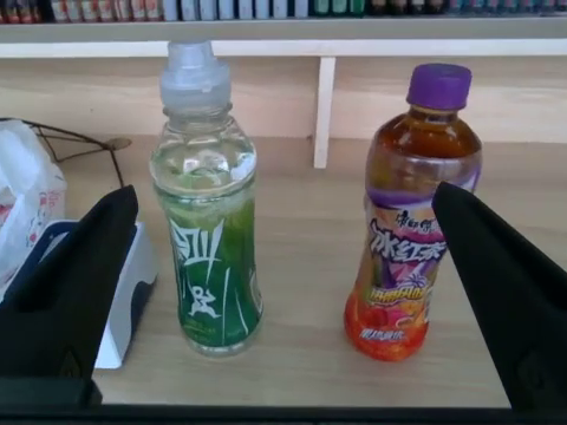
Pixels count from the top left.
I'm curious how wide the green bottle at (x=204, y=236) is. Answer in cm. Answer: 5.8
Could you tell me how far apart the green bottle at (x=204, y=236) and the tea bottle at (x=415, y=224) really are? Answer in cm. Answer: 12.4
